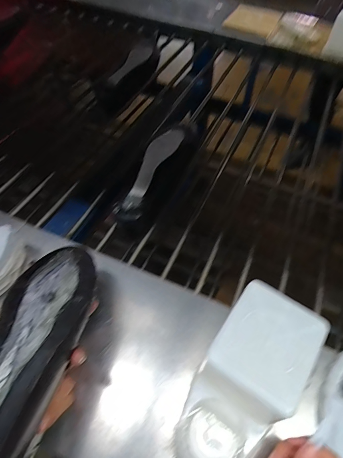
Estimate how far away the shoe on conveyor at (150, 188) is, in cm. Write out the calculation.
Endpoints: (191, 123), (128, 237)
True size ≈ 26.1 cm
Size in pixels = sqrt((191 - 128)^2 + (237 - 123)^2) = 130 px
Focal length ≈ 290 px
Depth = focal length * true size / size in pixels = 290 * 26.1 / 130 = 58.2 cm
